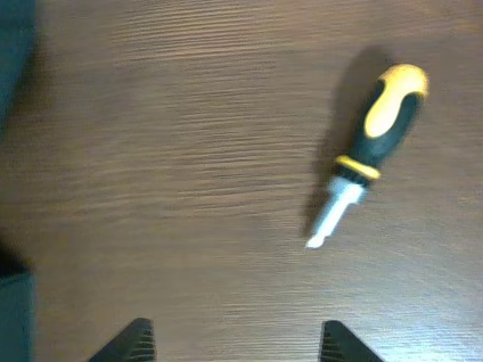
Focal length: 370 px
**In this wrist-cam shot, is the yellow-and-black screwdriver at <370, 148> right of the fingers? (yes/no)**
Yes.

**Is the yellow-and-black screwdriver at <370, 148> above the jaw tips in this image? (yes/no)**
Yes.

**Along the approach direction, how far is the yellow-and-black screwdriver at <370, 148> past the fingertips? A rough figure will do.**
0.14m.

